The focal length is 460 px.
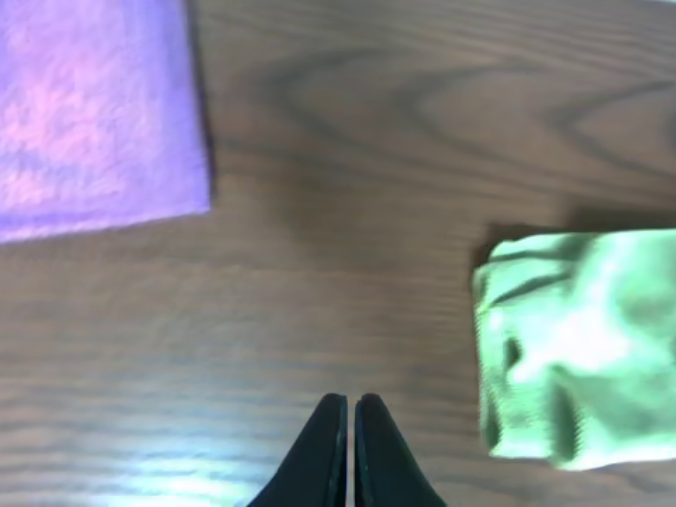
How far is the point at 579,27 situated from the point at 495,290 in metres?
0.208

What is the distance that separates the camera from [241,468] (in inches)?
10.16

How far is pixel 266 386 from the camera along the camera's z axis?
0.870 ft

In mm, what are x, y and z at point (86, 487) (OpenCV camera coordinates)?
(-135, 126, 246)

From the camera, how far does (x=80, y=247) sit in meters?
0.259

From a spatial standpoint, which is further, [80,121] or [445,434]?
[445,434]

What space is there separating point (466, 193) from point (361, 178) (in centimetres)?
7.1

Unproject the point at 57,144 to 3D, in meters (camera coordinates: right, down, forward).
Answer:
(-0.146, -0.057, 0.240)

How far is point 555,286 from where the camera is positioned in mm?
277

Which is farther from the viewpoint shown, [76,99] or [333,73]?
[333,73]

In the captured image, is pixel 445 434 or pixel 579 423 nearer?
pixel 579 423

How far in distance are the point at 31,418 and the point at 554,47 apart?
40.2 centimetres

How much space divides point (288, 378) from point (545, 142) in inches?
9.10

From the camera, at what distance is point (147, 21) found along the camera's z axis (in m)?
0.243

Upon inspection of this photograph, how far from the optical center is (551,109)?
314 millimetres

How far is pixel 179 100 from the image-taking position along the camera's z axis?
24.8 cm

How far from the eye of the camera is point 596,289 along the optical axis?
0.274m
